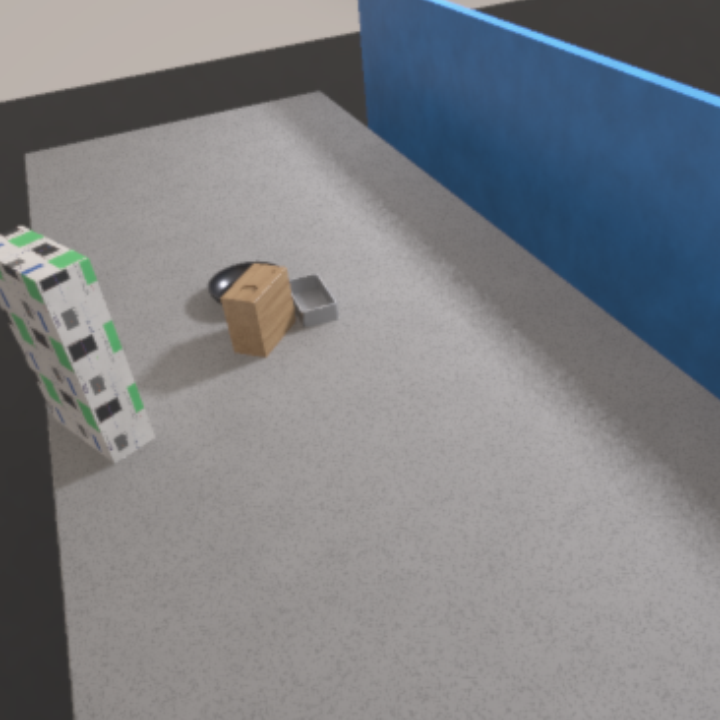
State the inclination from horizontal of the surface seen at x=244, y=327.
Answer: 90°.
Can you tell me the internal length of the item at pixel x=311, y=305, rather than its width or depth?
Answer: 9 cm.
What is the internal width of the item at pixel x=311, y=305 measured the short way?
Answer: 4 cm.
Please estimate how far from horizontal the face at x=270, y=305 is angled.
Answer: 90°.
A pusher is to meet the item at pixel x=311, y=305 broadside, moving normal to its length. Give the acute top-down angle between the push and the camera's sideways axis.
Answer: 16°.
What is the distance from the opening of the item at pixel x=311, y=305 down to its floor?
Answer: 2 cm.
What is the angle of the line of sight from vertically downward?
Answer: 55°.
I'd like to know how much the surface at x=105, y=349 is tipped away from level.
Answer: 90°.
